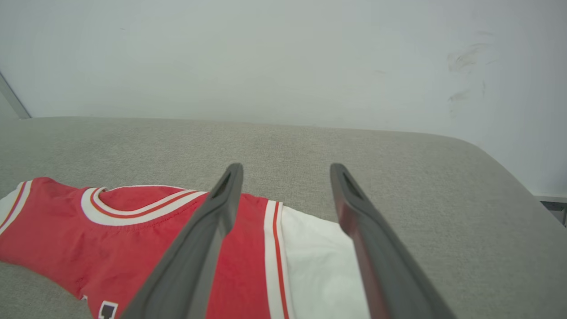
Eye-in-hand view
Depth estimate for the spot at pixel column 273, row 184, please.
Looks like 28.9 centimeters.

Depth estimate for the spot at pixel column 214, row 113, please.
Looks like 64.2 centimeters.

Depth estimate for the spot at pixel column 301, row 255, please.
Looks like 21.1 centimeters.

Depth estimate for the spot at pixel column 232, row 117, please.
Looks like 64.0 centimeters.

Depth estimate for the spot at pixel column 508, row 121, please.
Looks like 54.4 centimeters.

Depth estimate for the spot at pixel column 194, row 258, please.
Looks like 6.5 centimeters.

